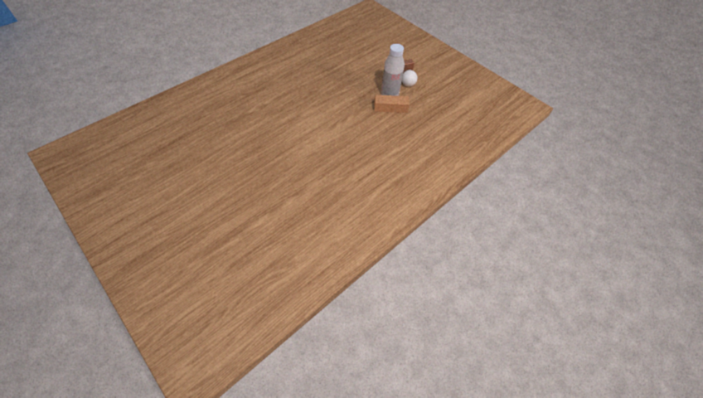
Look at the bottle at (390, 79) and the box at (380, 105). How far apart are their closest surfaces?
0.5in
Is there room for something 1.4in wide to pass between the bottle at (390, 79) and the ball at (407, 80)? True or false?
False
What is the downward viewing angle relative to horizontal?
56 degrees
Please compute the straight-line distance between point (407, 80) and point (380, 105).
4.4in
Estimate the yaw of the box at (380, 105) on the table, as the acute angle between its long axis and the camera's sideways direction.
1 degree
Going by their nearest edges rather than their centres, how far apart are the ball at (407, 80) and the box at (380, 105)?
2.3in
